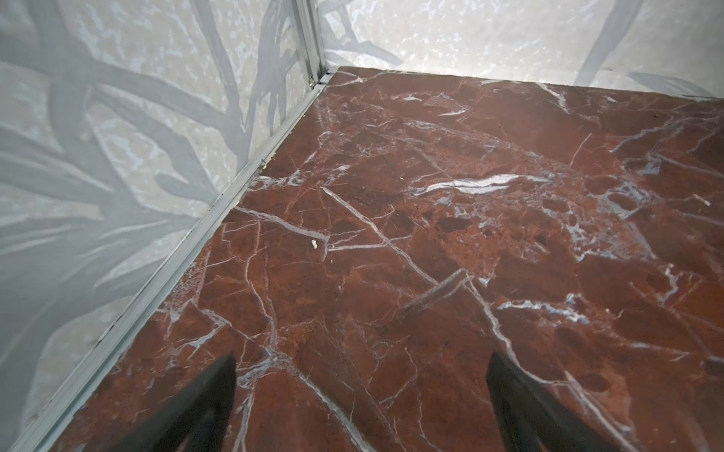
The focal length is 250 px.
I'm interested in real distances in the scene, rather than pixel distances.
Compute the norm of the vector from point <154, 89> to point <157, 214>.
About 11.5 centimeters.
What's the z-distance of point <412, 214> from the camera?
About 22.8 centimeters.
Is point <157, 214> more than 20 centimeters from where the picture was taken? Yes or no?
Yes.
